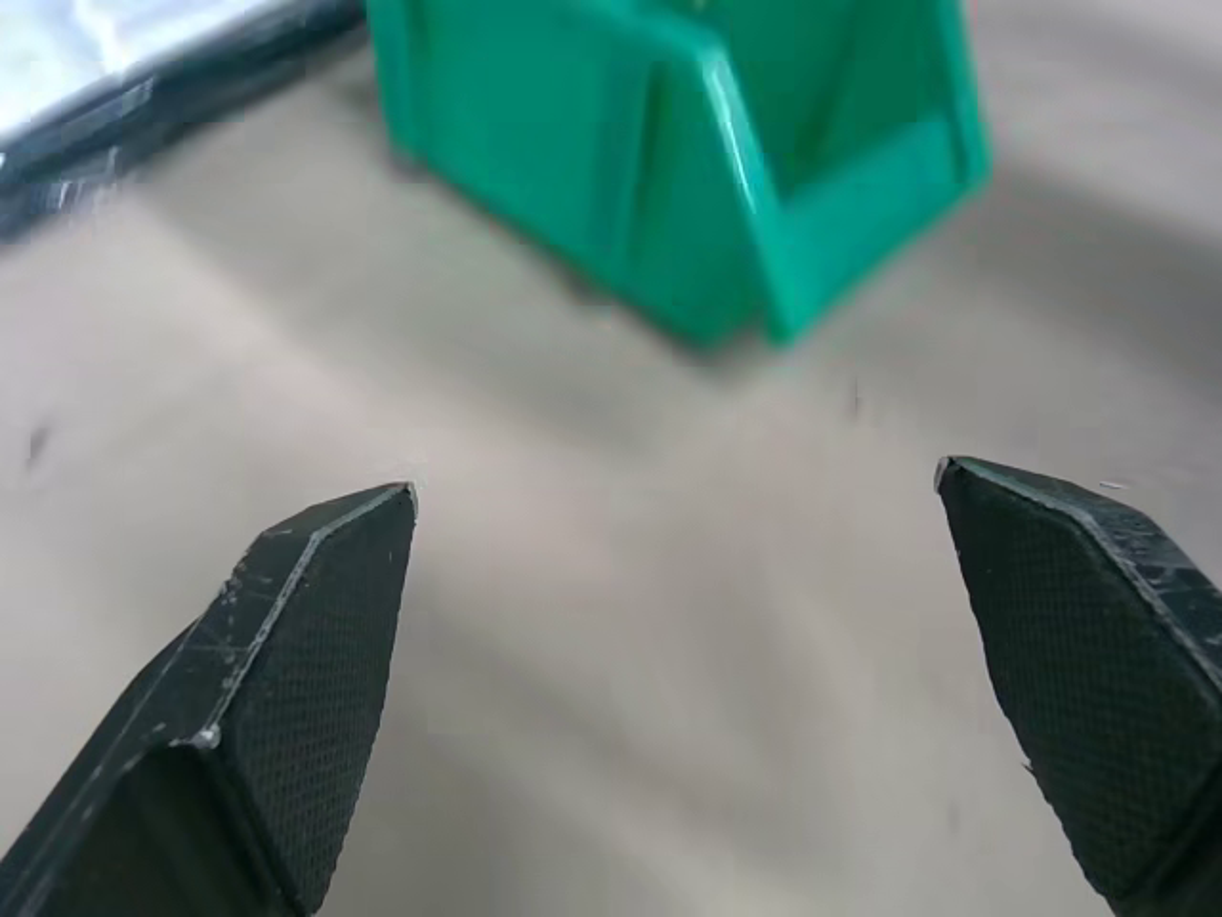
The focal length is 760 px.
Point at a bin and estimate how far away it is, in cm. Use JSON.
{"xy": [764, 172], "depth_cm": 15.4}
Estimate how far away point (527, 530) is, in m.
0.17
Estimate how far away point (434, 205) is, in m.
0.23
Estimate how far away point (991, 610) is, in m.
0.09
